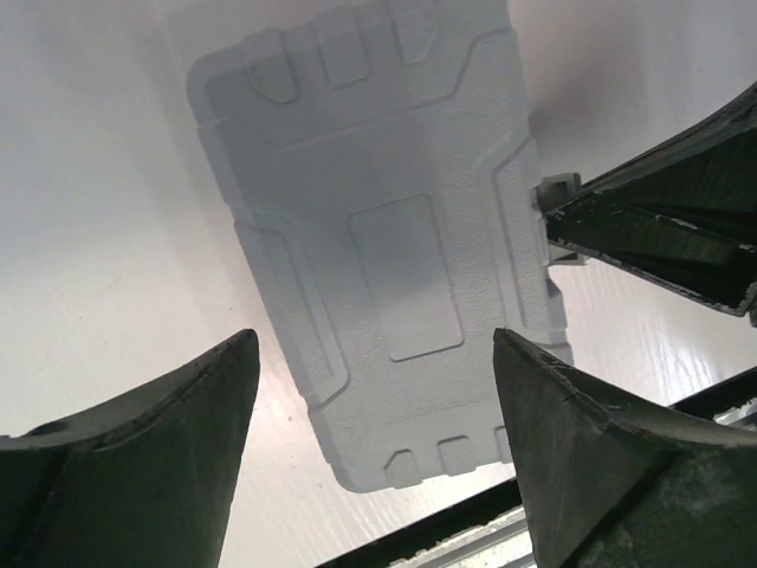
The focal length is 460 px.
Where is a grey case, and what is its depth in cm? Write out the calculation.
Location: (369, 144)
Endpoints: (256, 277), (534, 207)
Size in the image = sqrt((534 - 256)^2 + (277 - 207)^2) = 287 px
True size: about 10.9 cm
Distance from the camera = focal length * true size / size in the image = 460 * 10.9 / 287 = 17.5 cm
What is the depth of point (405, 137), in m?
0.16
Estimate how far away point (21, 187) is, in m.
0.20
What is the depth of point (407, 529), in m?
0.28
